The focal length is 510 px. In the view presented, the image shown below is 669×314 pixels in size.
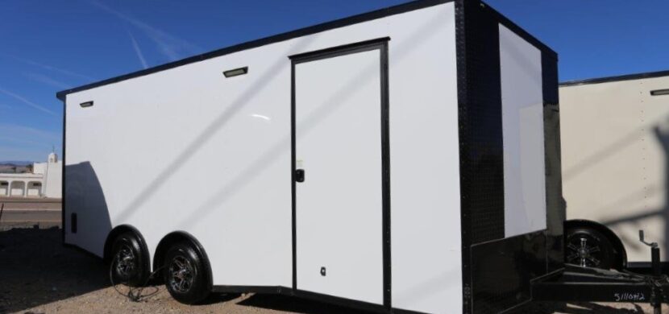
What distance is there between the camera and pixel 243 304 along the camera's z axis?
5.06m

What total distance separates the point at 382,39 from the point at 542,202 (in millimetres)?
1863

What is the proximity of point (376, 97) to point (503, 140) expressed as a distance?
962mm

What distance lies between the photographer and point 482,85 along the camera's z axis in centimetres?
346

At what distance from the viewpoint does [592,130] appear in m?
6.07

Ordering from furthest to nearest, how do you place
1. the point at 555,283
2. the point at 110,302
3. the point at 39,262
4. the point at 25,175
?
the point at 25,175 → the point at 39,262 → the point at 110,302 → the point at 555,283

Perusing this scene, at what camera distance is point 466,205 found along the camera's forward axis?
3.29 m

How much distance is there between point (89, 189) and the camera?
20.7 feet

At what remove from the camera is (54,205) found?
61.3 ft

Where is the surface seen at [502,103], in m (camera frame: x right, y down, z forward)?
(1.21, -0.39, 3.68)

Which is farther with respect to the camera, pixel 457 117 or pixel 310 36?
pixel 310 36

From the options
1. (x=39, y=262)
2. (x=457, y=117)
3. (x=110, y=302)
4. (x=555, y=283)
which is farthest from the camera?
(x=39, y=262)

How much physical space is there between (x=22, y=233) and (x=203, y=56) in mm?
7528

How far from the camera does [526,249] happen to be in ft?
12.7

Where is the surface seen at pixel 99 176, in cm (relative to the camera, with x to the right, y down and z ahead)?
(-283, 24, 614)

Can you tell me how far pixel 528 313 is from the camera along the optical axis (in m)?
4.69

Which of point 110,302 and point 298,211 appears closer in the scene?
point 298,211

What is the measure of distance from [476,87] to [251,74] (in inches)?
80.5

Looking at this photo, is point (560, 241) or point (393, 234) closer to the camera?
point (393, 234)

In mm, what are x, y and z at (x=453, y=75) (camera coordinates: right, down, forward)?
(780, -537, 3346)

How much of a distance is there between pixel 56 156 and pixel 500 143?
25057 mm

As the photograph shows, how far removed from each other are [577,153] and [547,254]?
96.0 inches

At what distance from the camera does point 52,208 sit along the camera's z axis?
57.5 feet
